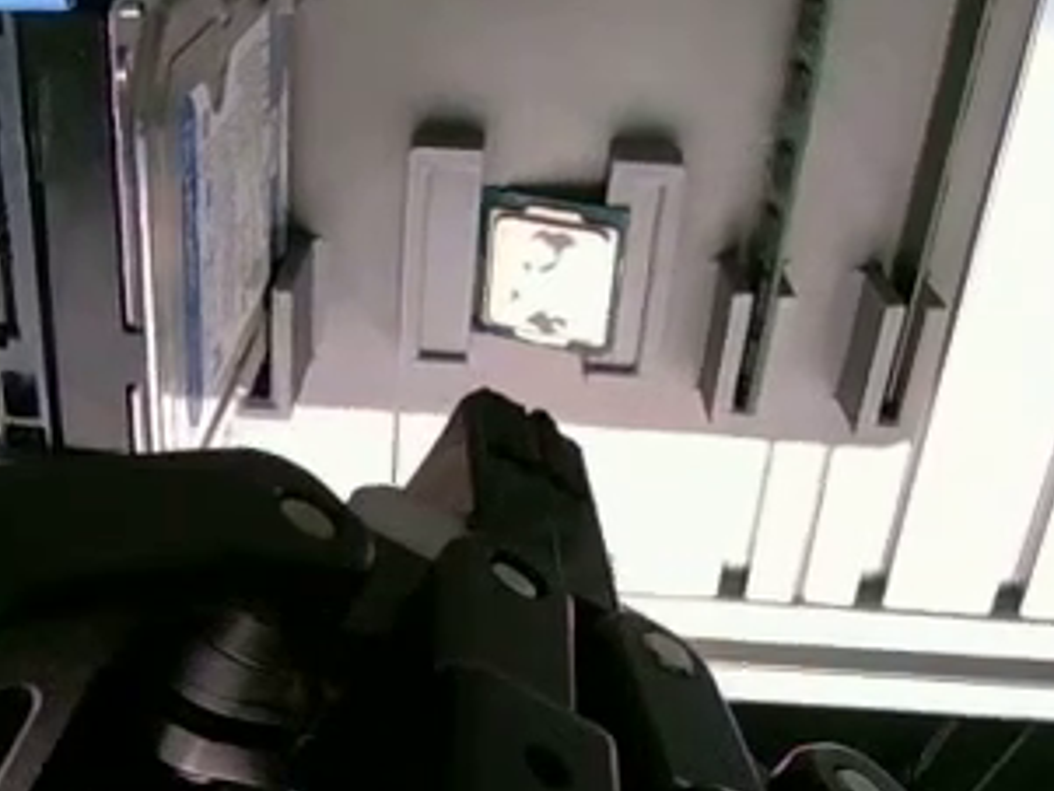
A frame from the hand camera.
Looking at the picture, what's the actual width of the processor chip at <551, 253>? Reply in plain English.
My estimate is 0.033 m.
